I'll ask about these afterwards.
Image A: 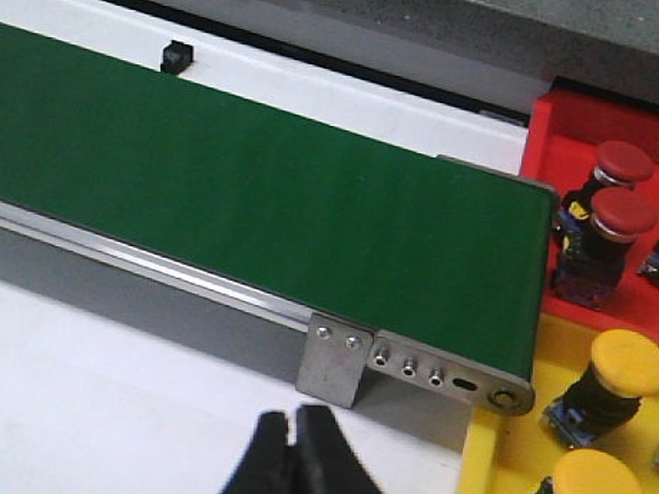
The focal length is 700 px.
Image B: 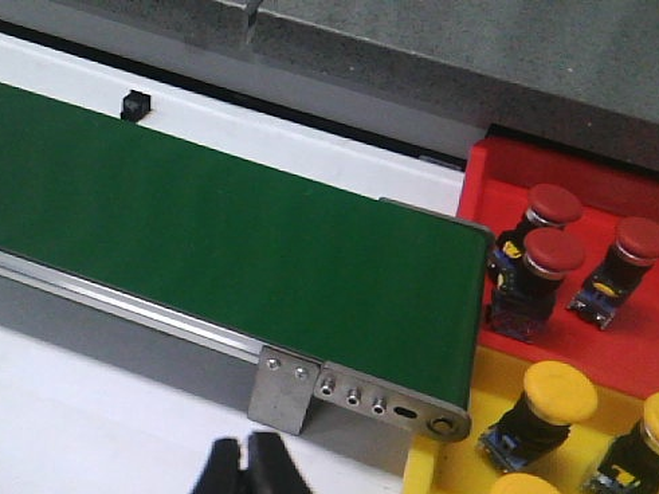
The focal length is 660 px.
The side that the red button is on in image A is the right.
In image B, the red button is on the right.
